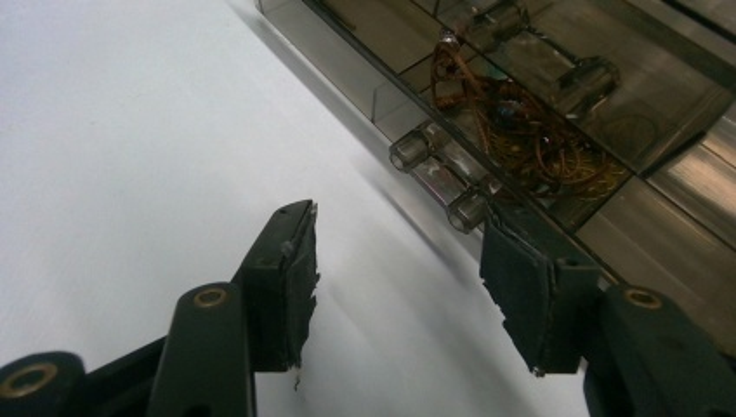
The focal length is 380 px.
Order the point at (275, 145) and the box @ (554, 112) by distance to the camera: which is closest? The box @ (554, 112)
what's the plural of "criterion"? The plural of "criterion" is "criteria".
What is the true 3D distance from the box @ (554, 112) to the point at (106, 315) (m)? About 0.137 metres
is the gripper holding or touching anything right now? It isn't holding anything; the jaws are open with nothing between them.
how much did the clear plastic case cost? Can't tell from the photo.
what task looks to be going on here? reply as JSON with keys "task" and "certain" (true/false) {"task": "possibly reaching for or opening the see-through compartment case", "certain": false}
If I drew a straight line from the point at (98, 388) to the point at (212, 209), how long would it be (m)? About 0.079 metres
